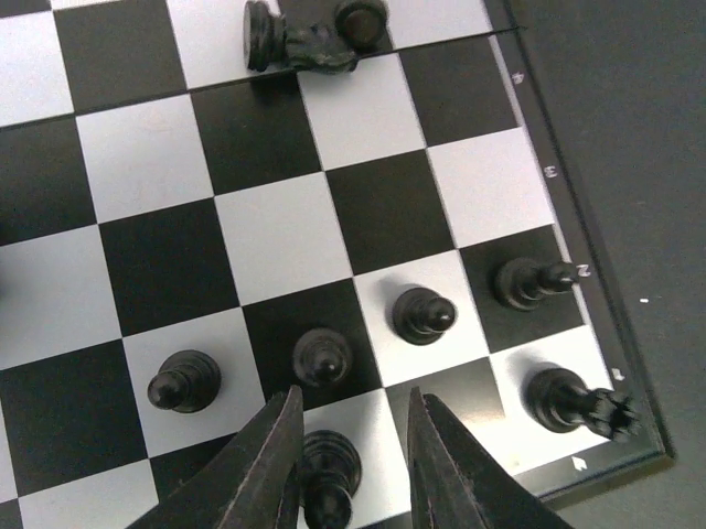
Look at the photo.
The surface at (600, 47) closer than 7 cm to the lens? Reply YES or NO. NO
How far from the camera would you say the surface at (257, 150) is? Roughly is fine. 12 cm
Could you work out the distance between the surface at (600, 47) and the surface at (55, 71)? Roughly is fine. 18 cm
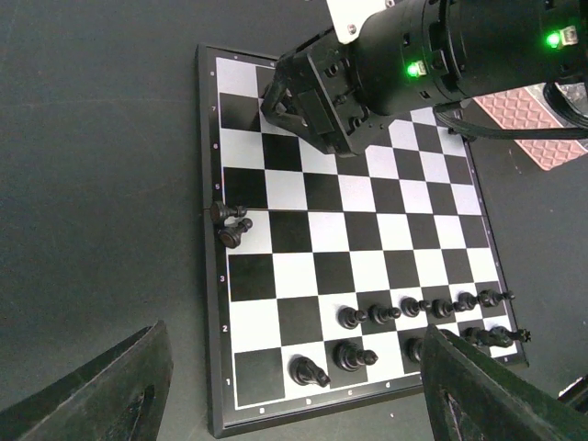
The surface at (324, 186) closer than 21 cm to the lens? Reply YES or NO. NO
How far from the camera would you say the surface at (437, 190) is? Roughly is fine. 34 cm
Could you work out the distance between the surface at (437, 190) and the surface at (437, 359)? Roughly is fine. 28 cm
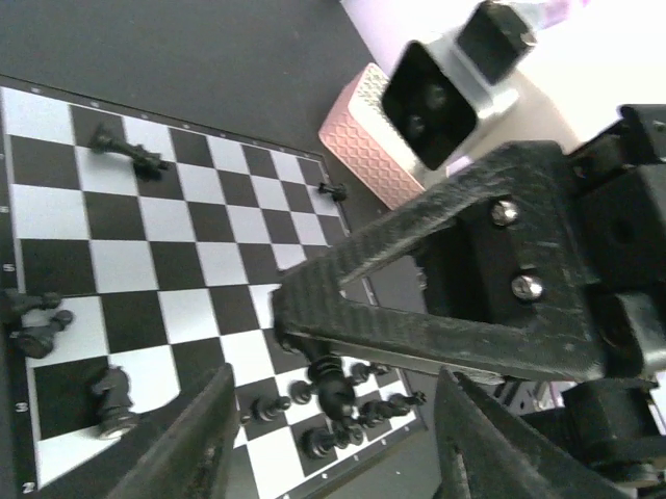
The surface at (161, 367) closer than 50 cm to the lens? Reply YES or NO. YES
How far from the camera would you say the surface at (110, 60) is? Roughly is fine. 31 cm
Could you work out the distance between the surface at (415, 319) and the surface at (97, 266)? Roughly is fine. 19 cm
